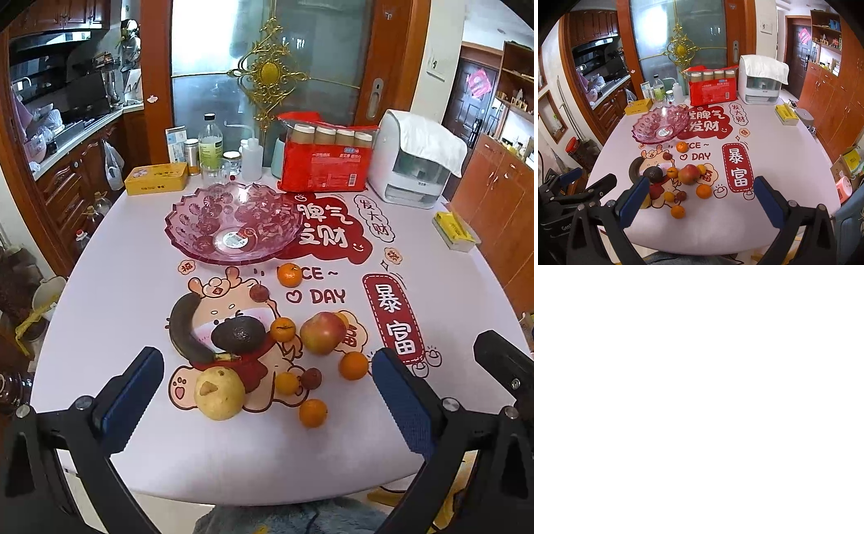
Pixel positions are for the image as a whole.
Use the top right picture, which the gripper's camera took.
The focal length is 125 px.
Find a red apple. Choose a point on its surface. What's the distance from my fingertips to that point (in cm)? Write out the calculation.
Where the fingertips would meet: at (702, 174), depth ≈ 12.9 cm
Red apple: at (688, 174), depth ≈ 35.9 cm
Ahead = object depth - fingertip depth = 35.9 - 12.9 = 23.0 cm
Right of the fingertips ≈ -3.8 cm
Down from the fingertips ≈ 6.5 cm
Distance = √(ahead² + right² + down²) = √(23.0² + (-3.8)² + 6.5²) = 24.2 cm
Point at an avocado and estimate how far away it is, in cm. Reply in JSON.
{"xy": [653, 174], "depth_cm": 37.5}
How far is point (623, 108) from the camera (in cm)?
165.7
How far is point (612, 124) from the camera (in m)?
1.403
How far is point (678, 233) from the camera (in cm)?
27.9
